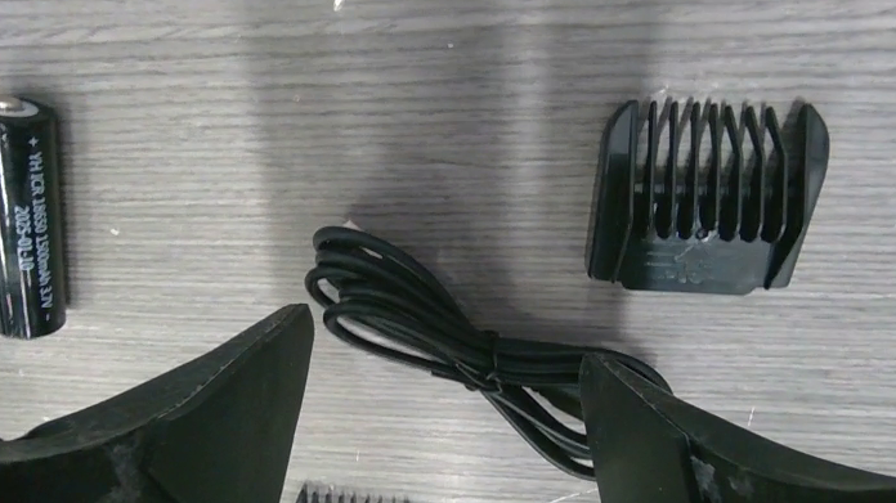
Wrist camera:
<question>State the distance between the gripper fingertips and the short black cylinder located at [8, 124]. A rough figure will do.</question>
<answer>approx 12 cm</answer>
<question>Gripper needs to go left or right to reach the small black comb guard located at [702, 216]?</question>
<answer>I'd say right.</answer>
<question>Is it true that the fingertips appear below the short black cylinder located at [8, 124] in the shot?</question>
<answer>Yes.</answer>
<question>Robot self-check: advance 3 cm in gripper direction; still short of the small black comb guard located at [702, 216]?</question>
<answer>no</answer>
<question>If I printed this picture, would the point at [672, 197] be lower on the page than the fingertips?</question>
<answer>No.</answer>
